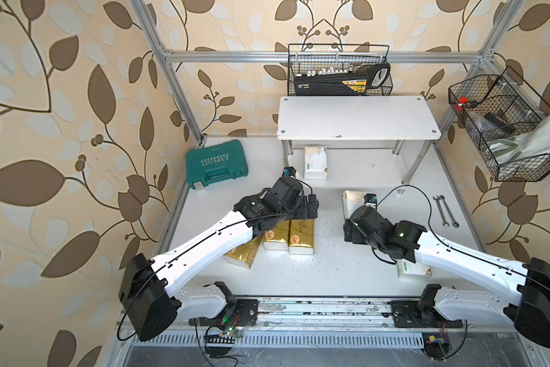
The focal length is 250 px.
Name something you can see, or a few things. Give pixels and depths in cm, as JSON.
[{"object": "white two-tier shelf", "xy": [359, 116], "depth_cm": 80.5}, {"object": "black yellow tool box", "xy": [352, 80], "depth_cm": 82.4}, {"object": "green plastic tool case", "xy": [225, 161], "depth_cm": 106.9}]
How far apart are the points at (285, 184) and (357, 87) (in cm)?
46.6
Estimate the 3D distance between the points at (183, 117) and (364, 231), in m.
0.944
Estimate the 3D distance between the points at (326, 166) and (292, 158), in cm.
17.5
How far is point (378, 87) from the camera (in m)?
0.944
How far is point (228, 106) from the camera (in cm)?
113.3
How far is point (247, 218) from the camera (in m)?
0.519
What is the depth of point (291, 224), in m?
0.879
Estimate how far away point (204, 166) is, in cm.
105.9
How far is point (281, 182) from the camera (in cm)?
58.1
